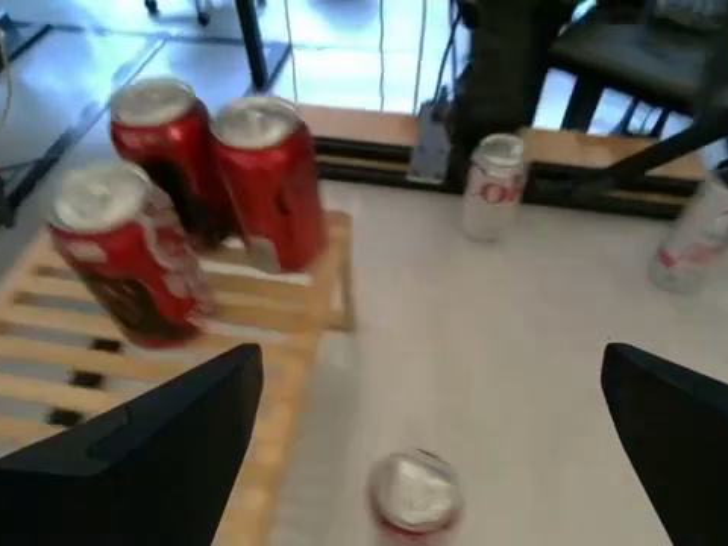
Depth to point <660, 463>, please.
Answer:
Approximately 0.084 m.
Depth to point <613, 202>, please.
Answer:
Approximately 0.647 m.
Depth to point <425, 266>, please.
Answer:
Approximately 0.605 m.
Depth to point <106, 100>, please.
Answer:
Approximately 2.285 m.
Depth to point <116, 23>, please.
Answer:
Approximately 2.755 m.
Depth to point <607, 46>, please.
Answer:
Approximately 0.796 m.
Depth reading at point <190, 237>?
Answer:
Approximately 0.369 m.
